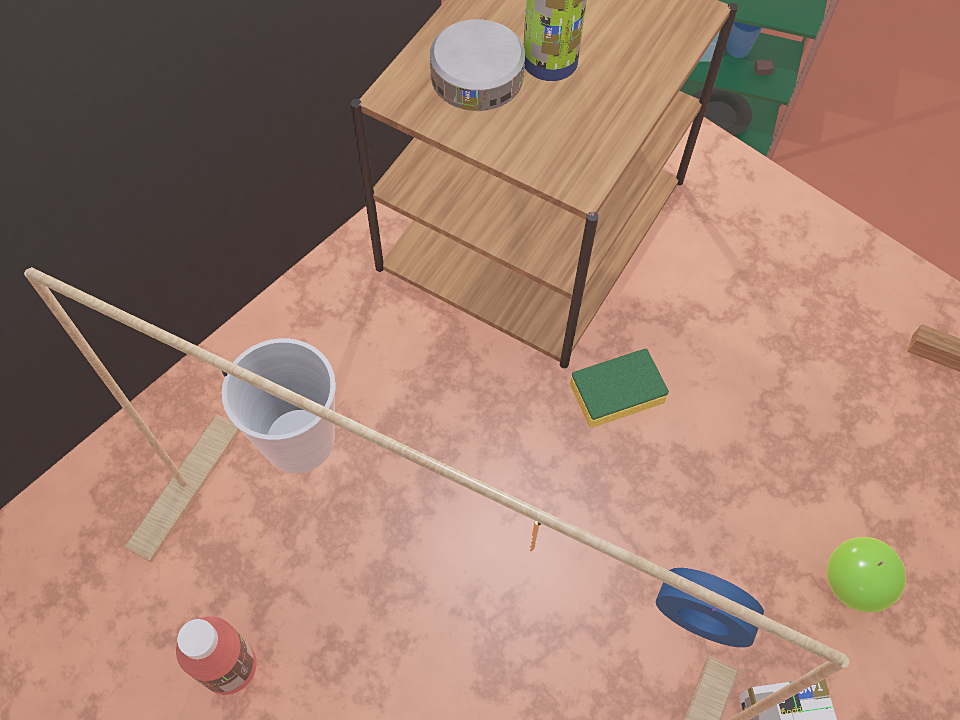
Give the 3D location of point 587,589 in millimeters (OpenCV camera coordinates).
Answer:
(105, 223, 943)

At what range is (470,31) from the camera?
87.0cm

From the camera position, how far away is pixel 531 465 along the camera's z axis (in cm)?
100.3

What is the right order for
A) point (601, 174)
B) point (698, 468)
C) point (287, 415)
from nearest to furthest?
point (287, 415)
point (601, 174)
point (698, 468)

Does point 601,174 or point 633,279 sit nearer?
point 601,174

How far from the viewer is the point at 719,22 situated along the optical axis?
0.93 m

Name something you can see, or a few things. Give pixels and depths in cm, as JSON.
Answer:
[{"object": "bottle", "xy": [215, 655], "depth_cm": 80.9}, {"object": "cup", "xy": [279, 415], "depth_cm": 69.1}]

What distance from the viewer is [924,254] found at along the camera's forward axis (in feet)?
6.92

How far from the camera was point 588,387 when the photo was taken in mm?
1015

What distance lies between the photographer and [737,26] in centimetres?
209.9

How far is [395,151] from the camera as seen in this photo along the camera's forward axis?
1.64 metres

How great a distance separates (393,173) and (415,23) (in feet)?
1.81

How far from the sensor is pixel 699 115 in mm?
1067

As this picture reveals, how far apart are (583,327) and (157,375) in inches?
30.03

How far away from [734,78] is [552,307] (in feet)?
4.04

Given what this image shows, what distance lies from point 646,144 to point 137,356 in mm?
833

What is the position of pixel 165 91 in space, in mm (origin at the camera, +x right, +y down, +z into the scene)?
(-374, -319, 1154)

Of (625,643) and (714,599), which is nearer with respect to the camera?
(714,599)
